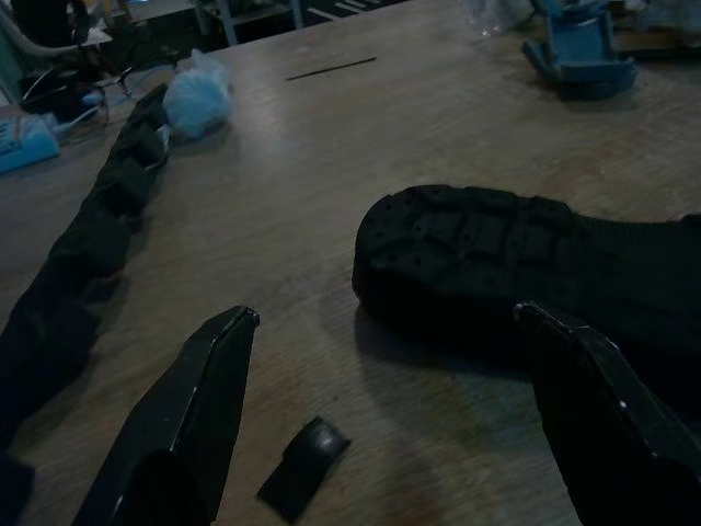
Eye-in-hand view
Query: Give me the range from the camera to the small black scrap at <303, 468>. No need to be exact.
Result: about 161 millimeters
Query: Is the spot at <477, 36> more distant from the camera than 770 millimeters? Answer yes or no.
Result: no
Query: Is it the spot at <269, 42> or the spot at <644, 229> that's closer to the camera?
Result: the spot at <644, 229>
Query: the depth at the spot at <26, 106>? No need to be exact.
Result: about 406 millimeters
